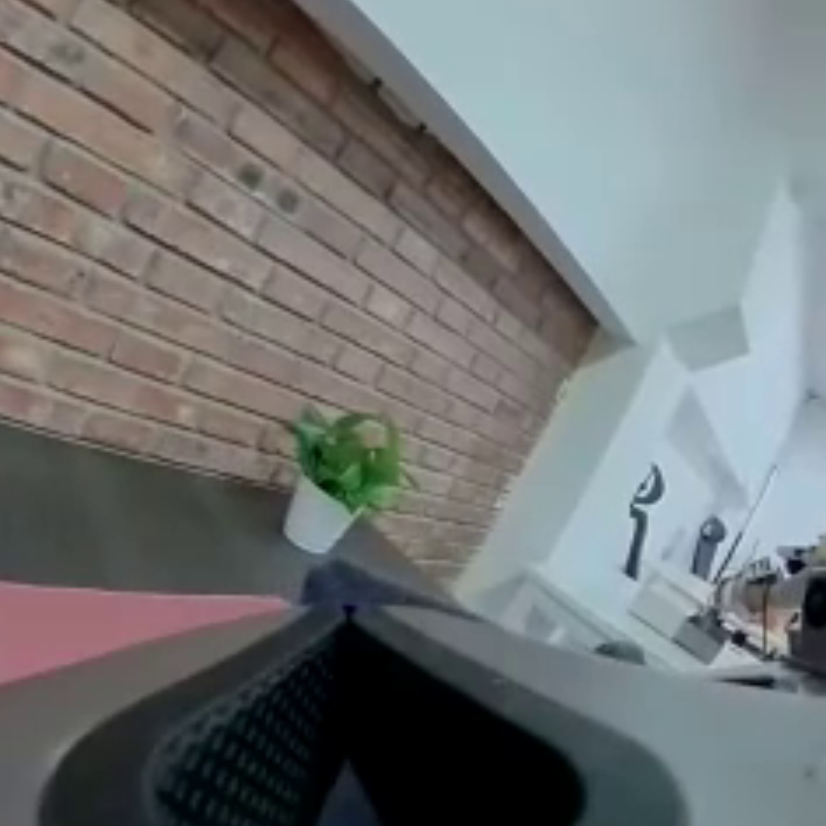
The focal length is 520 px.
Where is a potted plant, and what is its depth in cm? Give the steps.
Position in the image: (348, 460)
Edges: (300, 479), (397, 490)
Size in pixels = √((397 − 300)² + (490 − 479)²) = 98 px
Actual size ≈ 14.3 cm
Distance = focal length × actual size ÷ size in pixels = 520 × 14.3 ÷ 98 = 75.9 cm
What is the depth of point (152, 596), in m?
0.460
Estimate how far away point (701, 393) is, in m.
1.824
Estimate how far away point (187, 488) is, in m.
0.738
